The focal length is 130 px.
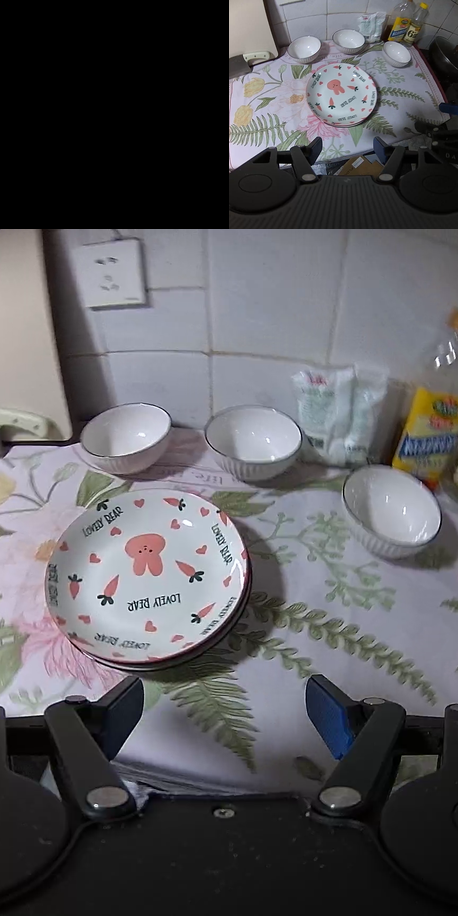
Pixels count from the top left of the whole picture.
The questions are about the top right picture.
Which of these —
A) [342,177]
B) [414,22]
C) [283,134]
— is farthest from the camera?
[414,22]

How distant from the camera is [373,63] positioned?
45.6cm

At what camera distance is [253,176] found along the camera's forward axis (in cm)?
5.3

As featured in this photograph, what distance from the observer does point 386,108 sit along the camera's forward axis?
0.40 m

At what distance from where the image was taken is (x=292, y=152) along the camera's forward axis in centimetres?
9.2

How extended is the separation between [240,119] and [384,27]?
66.2 centimetres

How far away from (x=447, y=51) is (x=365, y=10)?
1.570 ft

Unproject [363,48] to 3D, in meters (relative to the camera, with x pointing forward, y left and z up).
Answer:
(0.478, -0.080, 0.263)

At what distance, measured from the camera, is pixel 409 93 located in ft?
1.41

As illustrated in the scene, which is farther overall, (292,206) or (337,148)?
(337,148)

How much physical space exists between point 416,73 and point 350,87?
30.4 centimetres

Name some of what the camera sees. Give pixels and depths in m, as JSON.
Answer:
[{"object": "white bag", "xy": [371, 25], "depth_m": 0.411}, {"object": "cleaver", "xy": [239, 65], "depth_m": 0.362}]

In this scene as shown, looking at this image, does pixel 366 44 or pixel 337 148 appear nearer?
pixel 337 148

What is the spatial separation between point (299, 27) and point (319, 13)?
0.09 meters

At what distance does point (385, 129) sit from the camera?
380mm

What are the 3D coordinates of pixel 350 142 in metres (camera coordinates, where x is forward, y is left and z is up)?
(0.361, -0.020, -0.078)

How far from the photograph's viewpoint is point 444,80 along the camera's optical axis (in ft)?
1.61

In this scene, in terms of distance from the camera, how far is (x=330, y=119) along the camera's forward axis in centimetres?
33.9
